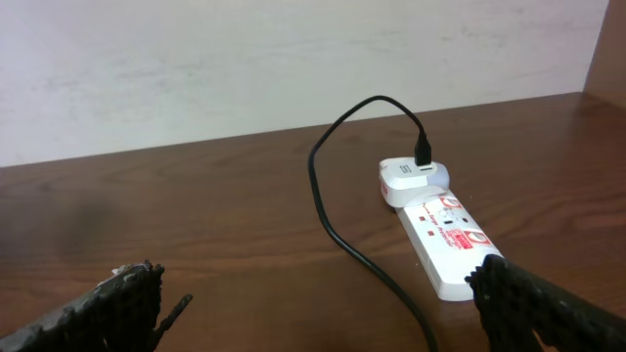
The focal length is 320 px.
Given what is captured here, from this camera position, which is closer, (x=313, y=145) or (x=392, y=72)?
(x=313, y=145)

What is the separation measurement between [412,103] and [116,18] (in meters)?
0.536

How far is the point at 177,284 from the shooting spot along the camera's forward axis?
1.055 feet

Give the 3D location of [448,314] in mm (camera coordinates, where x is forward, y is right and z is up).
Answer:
(257, 113, -114)

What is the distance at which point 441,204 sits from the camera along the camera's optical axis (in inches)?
13.28

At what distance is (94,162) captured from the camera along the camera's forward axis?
60.4 centimetres

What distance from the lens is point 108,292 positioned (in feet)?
0.248

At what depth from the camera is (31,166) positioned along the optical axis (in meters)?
0.629

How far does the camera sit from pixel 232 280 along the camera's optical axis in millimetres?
316

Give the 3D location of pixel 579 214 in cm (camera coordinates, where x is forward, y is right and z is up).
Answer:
(33.9, 29.0, -4.3)

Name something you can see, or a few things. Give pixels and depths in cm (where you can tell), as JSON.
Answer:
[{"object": "socket", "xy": [445, 240], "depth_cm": 29.7}, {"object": "thin black cable", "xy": [330, 231]}]

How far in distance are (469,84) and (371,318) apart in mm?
519

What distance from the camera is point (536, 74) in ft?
1.978

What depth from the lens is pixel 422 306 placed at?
0.876ft

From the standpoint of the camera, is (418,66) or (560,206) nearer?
(560,206)

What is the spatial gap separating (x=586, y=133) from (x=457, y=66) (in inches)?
9.01

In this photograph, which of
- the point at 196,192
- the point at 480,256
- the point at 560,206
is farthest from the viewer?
the point at 196,192

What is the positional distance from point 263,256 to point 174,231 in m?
0.132
